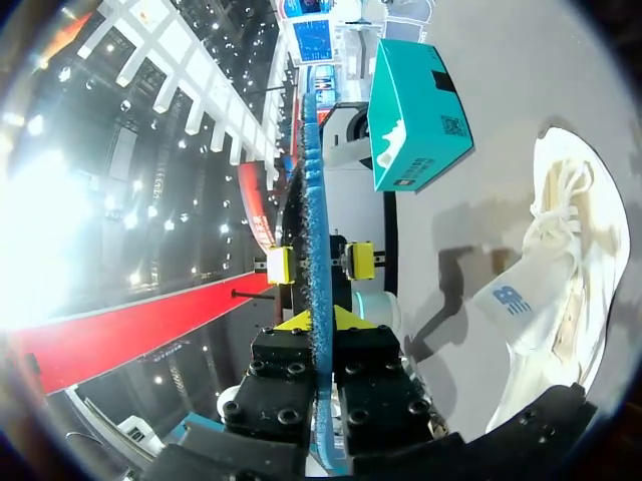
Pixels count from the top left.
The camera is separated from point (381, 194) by 101 inches.
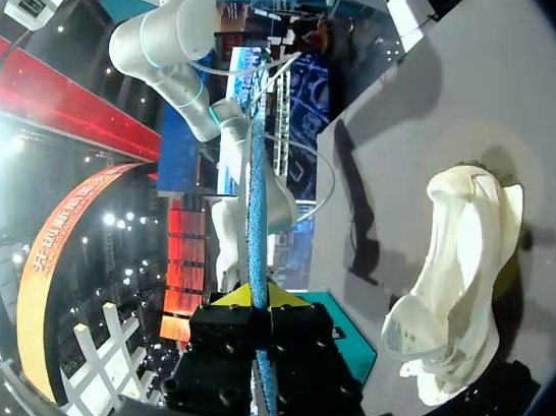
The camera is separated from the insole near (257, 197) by 4 inches.
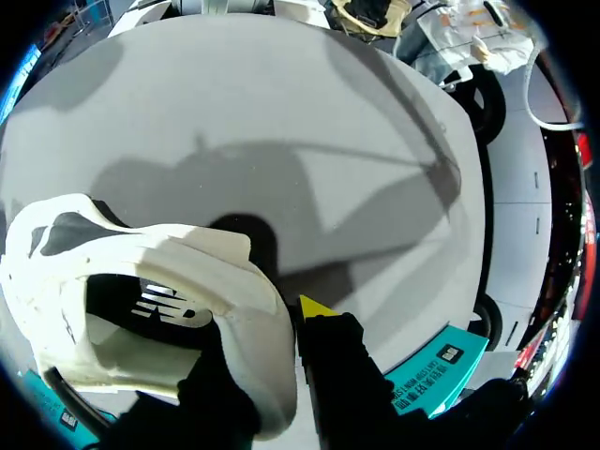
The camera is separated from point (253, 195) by 7 inches.
